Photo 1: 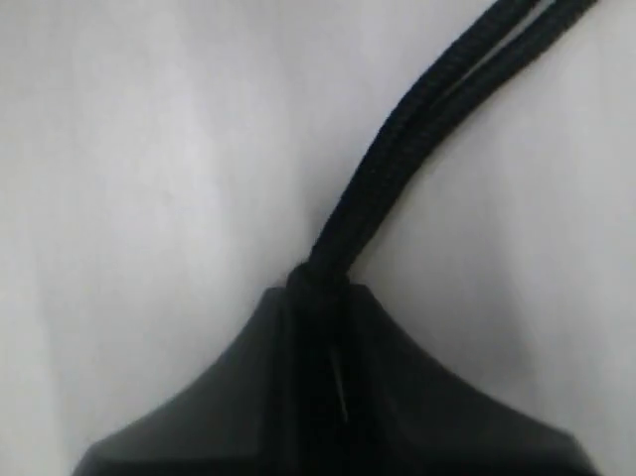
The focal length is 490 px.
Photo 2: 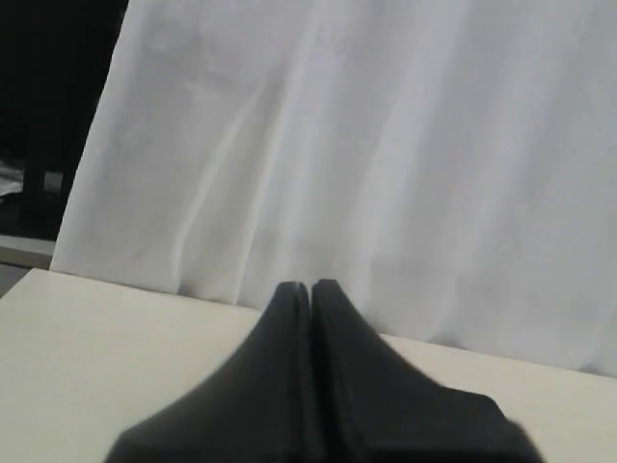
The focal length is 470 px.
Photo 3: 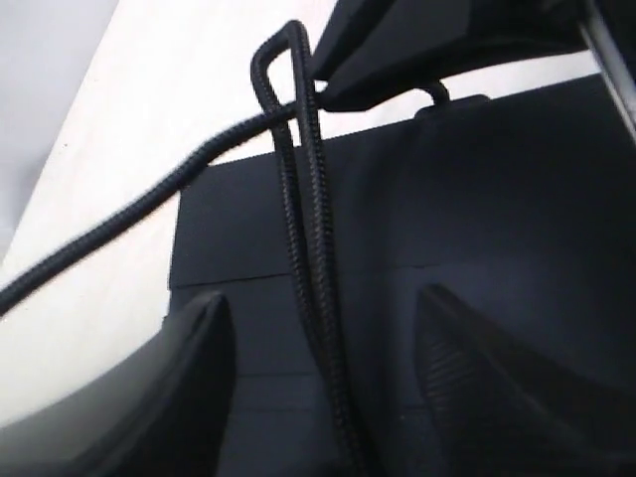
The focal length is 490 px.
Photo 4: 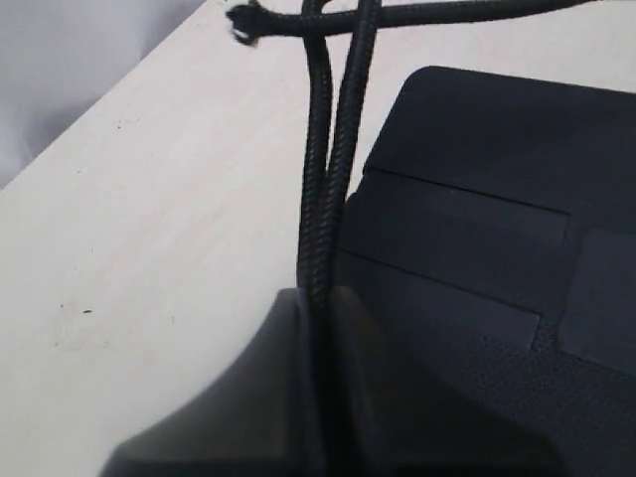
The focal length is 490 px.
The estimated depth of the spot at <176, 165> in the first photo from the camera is thirteen centimetres.
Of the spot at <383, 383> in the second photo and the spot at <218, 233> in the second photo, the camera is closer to the spot at <383, 383> in the second photo.
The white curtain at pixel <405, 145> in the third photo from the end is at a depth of sixty-seven centimetres.
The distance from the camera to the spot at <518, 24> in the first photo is twelve centimetres.
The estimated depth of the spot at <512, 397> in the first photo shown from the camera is thirteen centimetres.
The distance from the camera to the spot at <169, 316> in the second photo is sixty-three centimetres.
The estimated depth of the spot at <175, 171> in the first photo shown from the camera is thirteen centimetres.
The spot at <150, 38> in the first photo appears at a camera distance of thirteen centimetres.
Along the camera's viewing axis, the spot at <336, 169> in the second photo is sixty-six centimetres out.
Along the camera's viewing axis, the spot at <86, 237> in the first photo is thirteen centimetres out.
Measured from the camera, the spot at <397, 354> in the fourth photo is eight centimetres away.
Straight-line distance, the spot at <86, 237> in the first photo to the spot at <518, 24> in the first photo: twelve centimetres.
